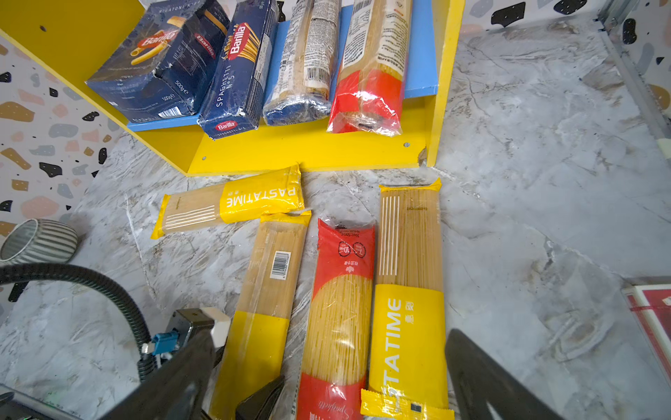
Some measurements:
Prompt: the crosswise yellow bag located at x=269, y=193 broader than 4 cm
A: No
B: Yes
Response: B

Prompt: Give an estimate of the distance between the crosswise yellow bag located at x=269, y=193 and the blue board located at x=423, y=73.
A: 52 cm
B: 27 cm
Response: B

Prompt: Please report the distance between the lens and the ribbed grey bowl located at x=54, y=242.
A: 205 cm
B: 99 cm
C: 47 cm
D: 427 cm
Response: C

